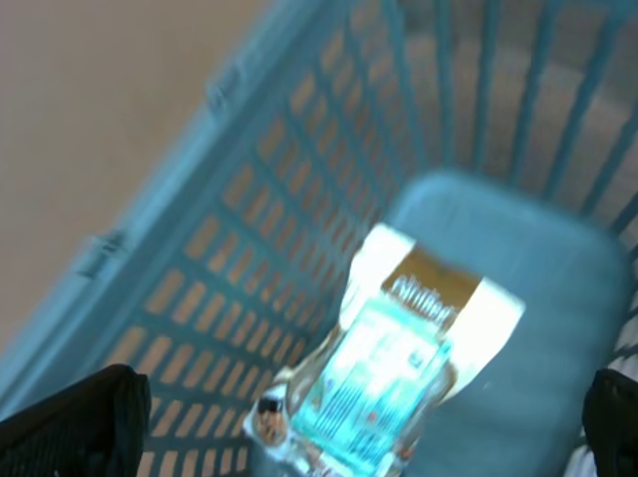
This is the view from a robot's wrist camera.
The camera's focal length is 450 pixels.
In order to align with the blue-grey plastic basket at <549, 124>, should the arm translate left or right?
Right.
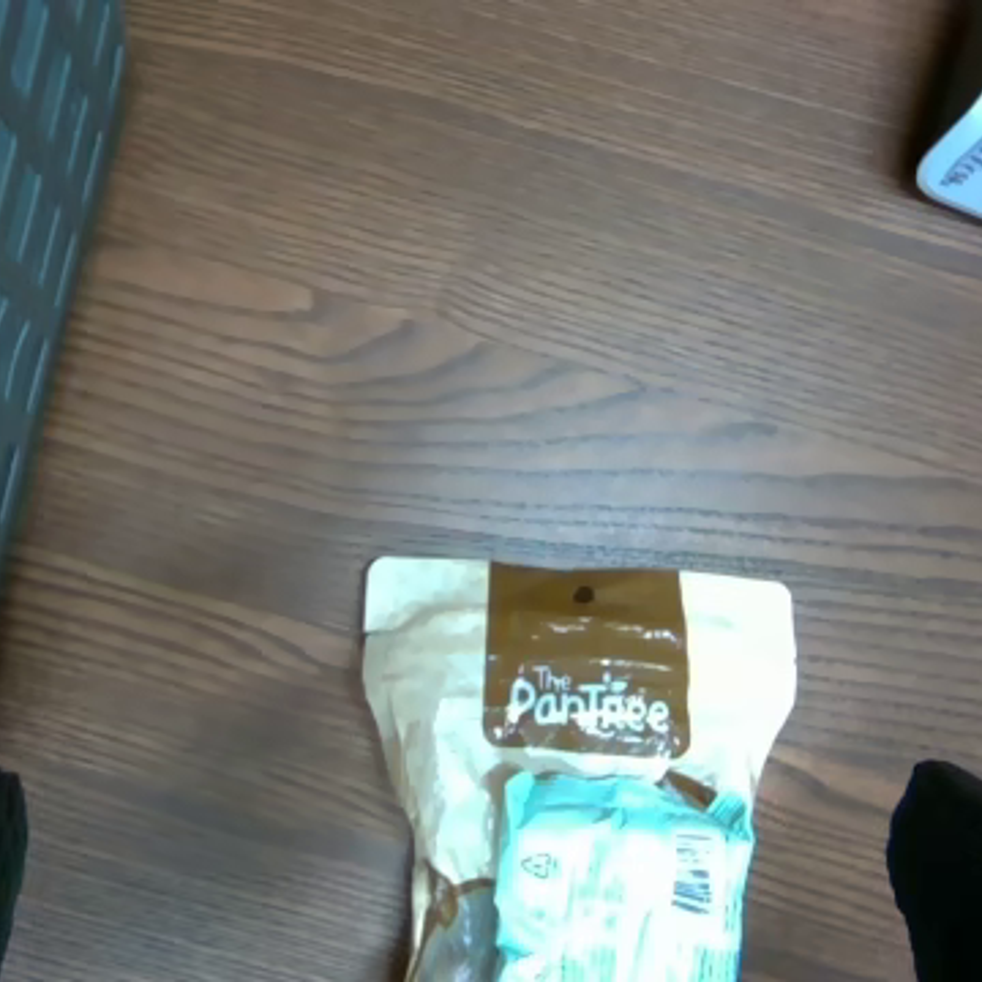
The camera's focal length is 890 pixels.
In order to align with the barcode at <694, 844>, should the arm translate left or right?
Right.
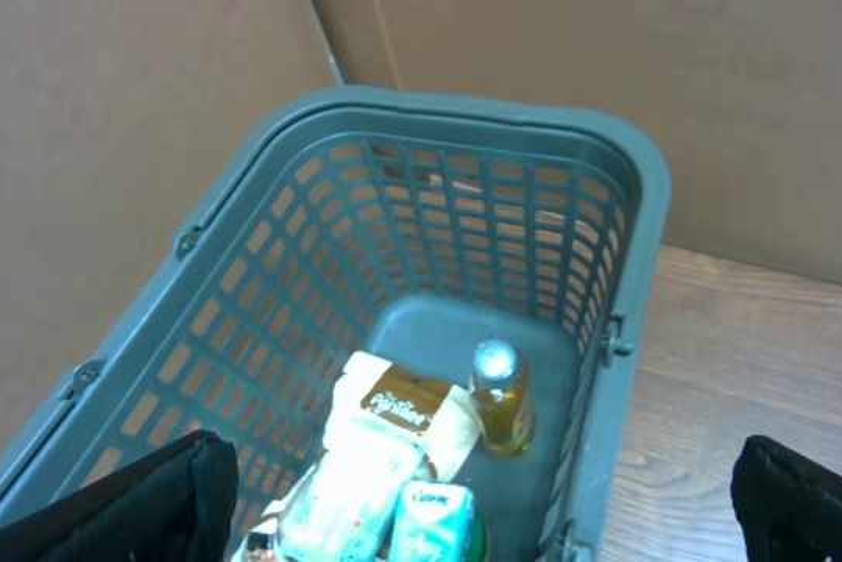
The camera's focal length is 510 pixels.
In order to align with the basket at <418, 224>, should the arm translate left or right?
Left.
